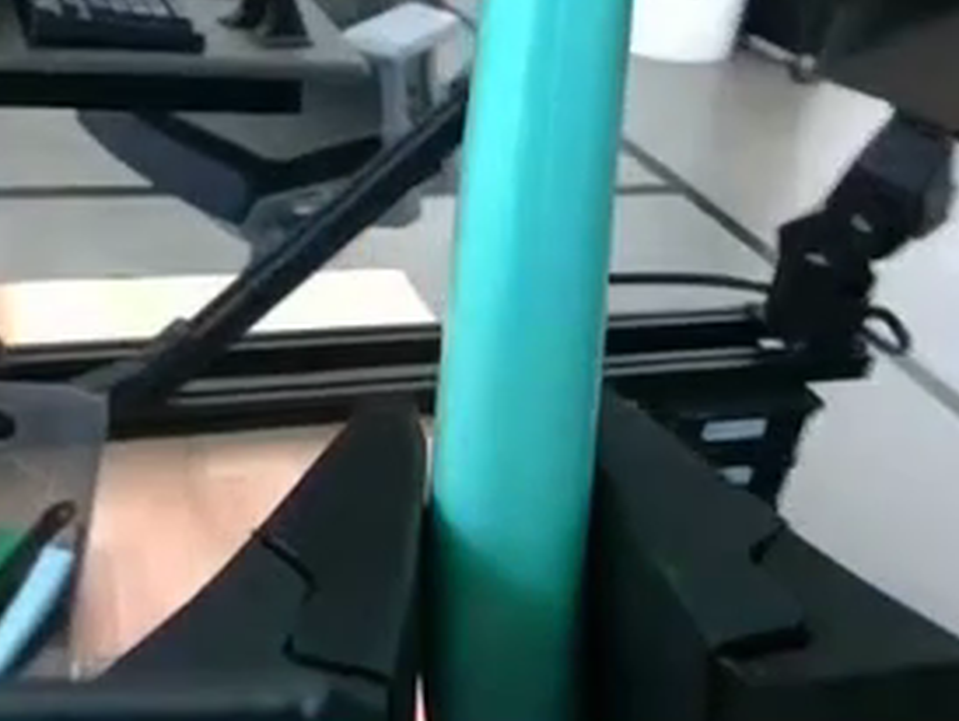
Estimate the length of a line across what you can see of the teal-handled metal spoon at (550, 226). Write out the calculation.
Physical size ≈ 1.1 cm
Edges: (457, 222), (611, 229)
Apparent size = sqrt((611 - 457)^2 + (229 - 222)^2) = 154 px
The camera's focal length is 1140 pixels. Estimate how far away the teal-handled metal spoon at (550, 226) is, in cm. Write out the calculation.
Depth = focal length * physical size / apparent size = 1140 * 1.1 / 154 = 8.1 cm
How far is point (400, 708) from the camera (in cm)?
6.6
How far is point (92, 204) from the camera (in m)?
2.750
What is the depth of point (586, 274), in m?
0.079
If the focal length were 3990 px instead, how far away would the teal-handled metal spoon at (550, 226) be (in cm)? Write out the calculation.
Depth = focal length * physical size / apparent size = 3990 * 1.1 / 154 = 28.5 cm
